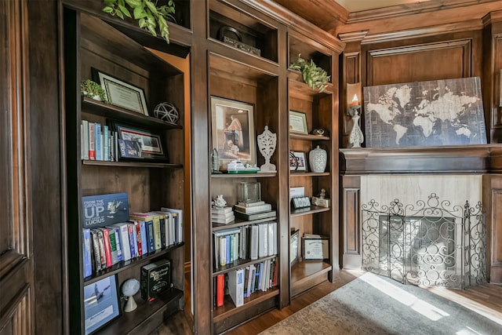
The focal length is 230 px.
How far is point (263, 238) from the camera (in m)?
1.98
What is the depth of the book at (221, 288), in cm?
184.5
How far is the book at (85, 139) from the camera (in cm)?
133.1
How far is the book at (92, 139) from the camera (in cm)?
136.7
